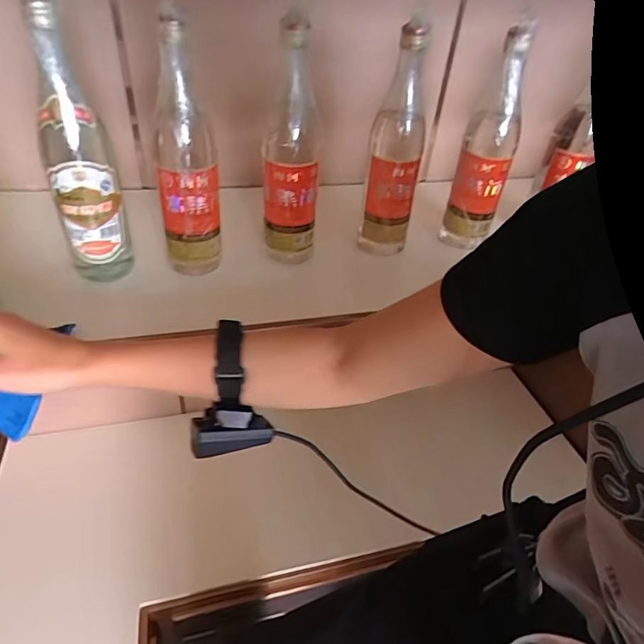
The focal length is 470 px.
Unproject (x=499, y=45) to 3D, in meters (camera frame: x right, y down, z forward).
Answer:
(0.285, -0.443, 0.749)

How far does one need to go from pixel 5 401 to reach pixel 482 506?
79.7cm

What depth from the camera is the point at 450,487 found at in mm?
882

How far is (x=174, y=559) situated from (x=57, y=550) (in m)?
0.181

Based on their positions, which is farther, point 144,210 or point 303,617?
point 144,210

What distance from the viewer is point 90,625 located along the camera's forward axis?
734mm

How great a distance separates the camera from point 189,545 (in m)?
0.809

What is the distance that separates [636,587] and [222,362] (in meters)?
0.313

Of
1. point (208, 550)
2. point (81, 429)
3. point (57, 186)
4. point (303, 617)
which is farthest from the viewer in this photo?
point (208, 550)

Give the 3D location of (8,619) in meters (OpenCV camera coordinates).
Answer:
(-0.464, 0.440, 0.691)

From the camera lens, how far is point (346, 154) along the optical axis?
0.774 m

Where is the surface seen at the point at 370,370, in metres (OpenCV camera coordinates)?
(0.039, 0.039, 0.371)

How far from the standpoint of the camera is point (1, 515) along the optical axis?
0.698m

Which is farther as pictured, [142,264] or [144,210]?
[142,264]

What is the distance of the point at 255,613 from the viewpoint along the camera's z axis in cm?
84.4

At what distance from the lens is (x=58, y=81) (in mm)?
411

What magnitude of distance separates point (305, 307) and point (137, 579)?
525 millimetres

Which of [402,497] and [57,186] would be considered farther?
[402,497]

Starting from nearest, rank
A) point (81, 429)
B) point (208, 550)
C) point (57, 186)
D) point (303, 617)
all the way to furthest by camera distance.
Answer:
point (57, 186) → point (303, 617) → point (81, 429) → point (208, 550)

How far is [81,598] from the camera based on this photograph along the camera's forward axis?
28.90 inches

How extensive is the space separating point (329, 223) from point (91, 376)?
555mm

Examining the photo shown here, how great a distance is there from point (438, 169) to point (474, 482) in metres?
0.583

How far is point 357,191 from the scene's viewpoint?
2.745 ft
